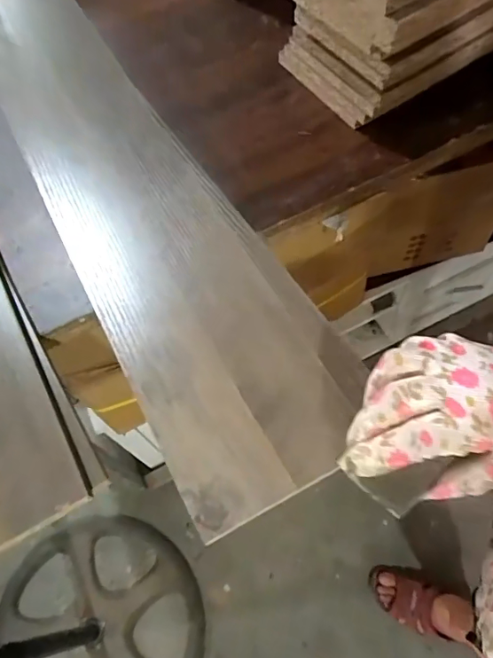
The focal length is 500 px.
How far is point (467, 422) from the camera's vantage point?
0.258 m

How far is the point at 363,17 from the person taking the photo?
1.378ft

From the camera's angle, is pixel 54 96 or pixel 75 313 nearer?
pixel 75 313

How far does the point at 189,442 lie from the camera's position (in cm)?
35.5

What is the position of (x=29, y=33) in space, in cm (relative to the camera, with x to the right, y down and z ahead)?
(-25.3, -34.4, 59.2)

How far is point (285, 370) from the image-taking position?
14.78 inches

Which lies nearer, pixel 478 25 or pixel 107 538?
pixel 478 25

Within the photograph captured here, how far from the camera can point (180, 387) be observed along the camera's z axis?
37.4 cm

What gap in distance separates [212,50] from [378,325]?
2.608 feet

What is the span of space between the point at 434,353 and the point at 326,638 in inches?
38.07

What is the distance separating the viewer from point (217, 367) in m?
0.381

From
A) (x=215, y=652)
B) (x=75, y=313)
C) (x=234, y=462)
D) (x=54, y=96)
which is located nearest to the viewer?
(x=234, y=462)

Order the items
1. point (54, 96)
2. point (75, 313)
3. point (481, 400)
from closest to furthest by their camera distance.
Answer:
point (481, 400)
point (75, 313)
point (54, 96)

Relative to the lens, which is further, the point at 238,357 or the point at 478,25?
the point at 478,25

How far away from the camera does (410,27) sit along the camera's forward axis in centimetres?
40.6

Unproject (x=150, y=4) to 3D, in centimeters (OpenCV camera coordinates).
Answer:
(-12.2, -40.7, 64.4)

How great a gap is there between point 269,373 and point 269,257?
0.360 feet

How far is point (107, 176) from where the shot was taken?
0.476 m

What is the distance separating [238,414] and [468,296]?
100.1 cm

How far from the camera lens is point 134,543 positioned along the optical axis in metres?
1.098

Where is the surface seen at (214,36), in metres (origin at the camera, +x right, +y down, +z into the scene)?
(-0.039, -0.344, 0.604)

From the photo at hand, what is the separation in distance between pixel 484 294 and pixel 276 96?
0.892 m

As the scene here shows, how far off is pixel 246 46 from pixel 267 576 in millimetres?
991
